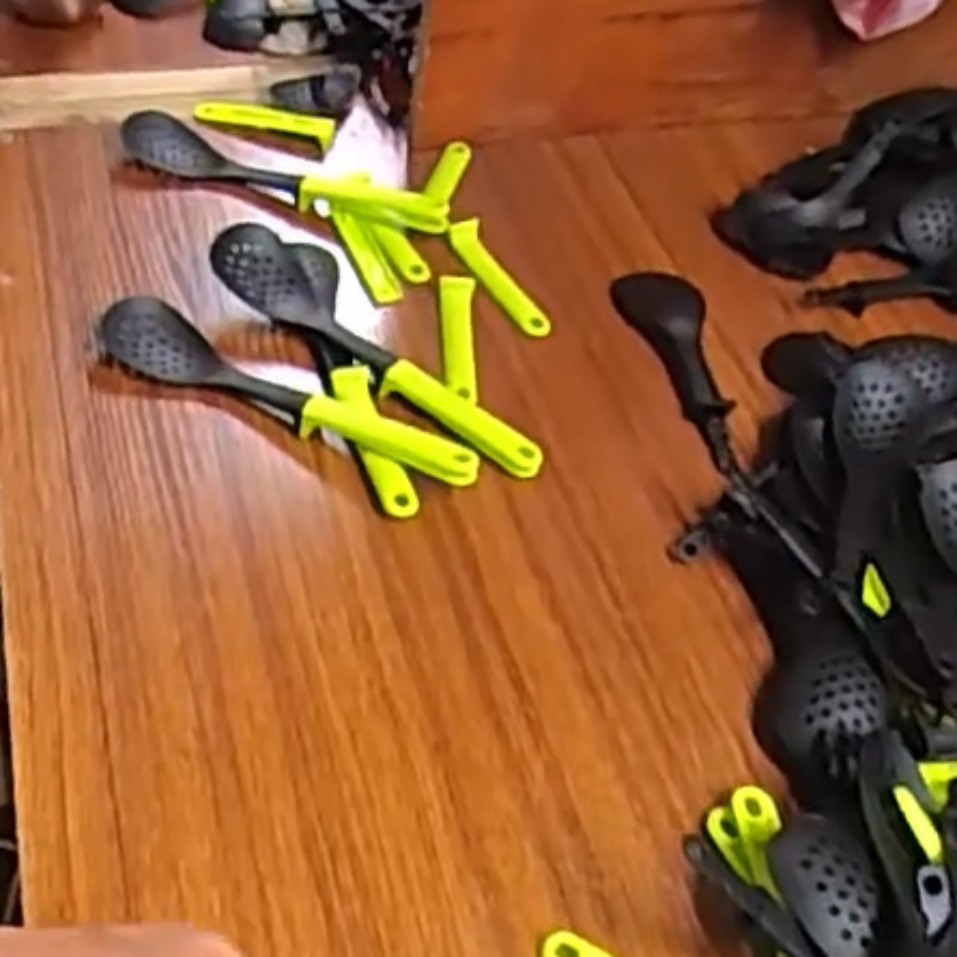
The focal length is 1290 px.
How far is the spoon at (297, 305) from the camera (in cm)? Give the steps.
Opposite edges: (212, 240), (544, 458)
Actual span across the view ≈ 17.4 cm
Apparent span = √((544 − 212)² + (458 − 240)²) = 397 px
Distance = focal length × actual span ÷ apparent span = 1290 × 17.4 ÷ 397 = 56.5 cm
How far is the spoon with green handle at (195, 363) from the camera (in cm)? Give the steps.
Opposite edges: (105, 308), (470, 486)
Actual span across the view ≈ 17.1 cm
Apparent span = √((470 − 105)² + (486 − 308)²) = 406 px
Distance = focal length × actual span ÷ apparent span = 1290 × 17.1 ÷ 406 = 54.3 cm
